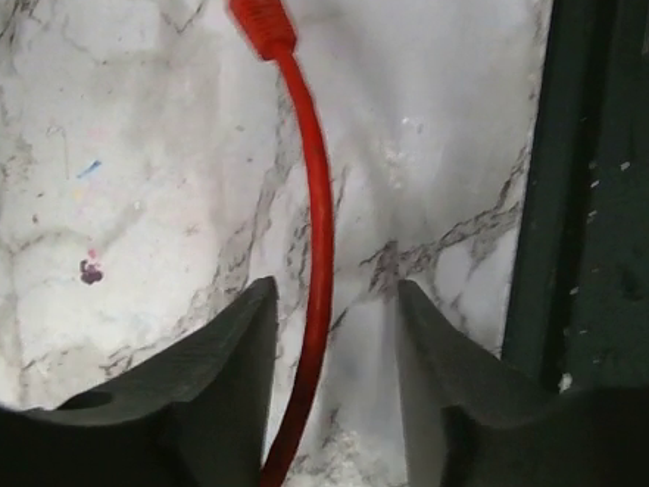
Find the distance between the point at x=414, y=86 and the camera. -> About 176 mm
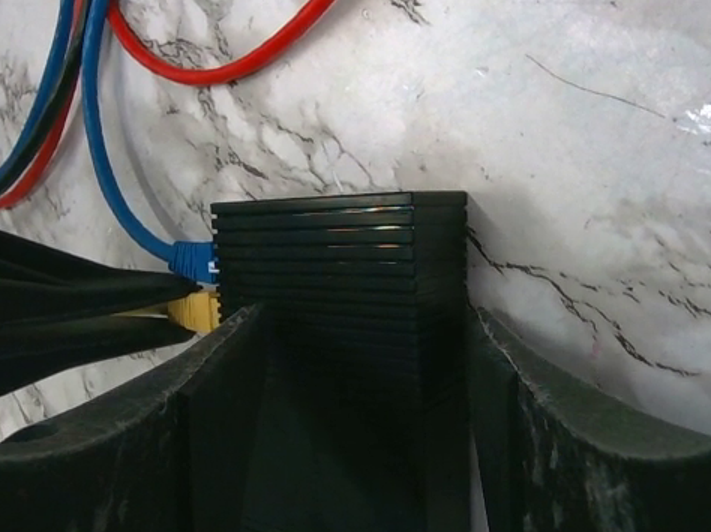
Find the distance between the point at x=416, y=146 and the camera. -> About 159 mm
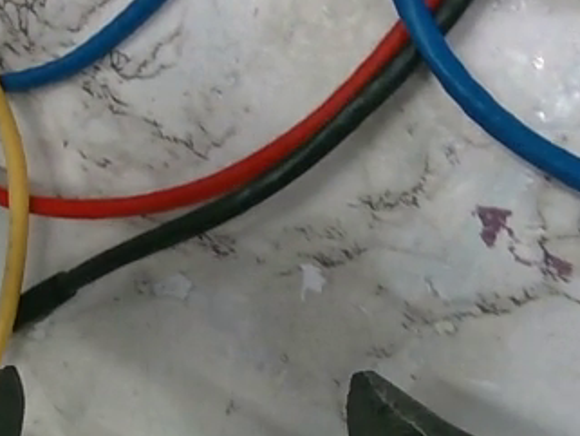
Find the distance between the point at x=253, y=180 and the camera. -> About 179 mm
